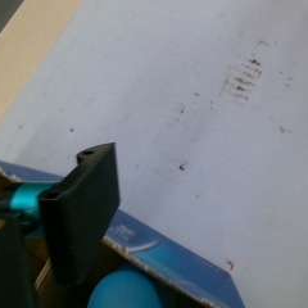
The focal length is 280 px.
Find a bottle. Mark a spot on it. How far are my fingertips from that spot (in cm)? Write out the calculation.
Where the fingertips would meet: at (219, 172), depth ≈ 11.4 cm
Bottle: at (125, 289), depth ≈ 18.2 cm
Forward = object depth − fingertip depth = 18.2 − 11.4 = 6.8 cm
Right of the fingertips ≈ -5.6 cm
Down from the fingertips ≈ 8.1 cm
Total distance = √(forward² + right² + down²) = √(6.8² + (-5.6)² + 8.1²) = 12.0 cm
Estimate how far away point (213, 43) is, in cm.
39.4
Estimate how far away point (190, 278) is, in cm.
22.2
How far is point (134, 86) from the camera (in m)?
0.381
